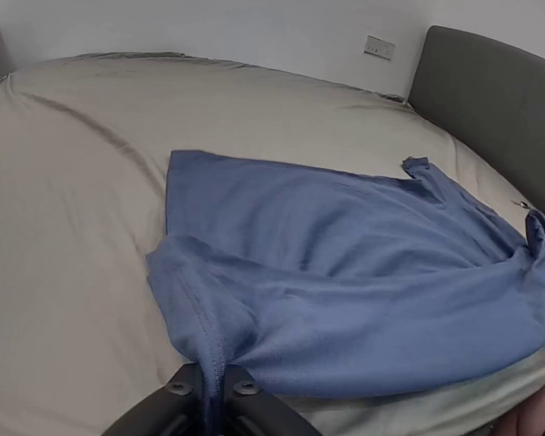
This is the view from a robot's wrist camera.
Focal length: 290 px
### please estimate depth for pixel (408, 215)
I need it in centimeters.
38.0

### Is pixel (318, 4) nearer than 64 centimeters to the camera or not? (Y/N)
N

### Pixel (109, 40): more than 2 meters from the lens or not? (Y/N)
N

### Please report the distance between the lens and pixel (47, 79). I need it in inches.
28.6

